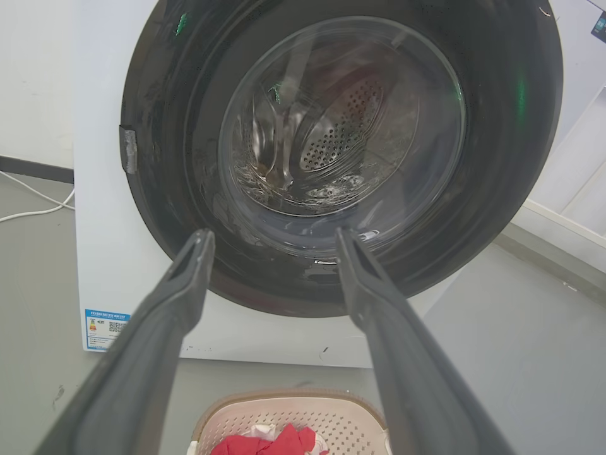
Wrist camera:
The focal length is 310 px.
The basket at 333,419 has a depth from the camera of 53.4 centimeters.
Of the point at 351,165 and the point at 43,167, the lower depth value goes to the point at 351,165.
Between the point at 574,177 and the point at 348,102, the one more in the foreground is the point at 348,102.
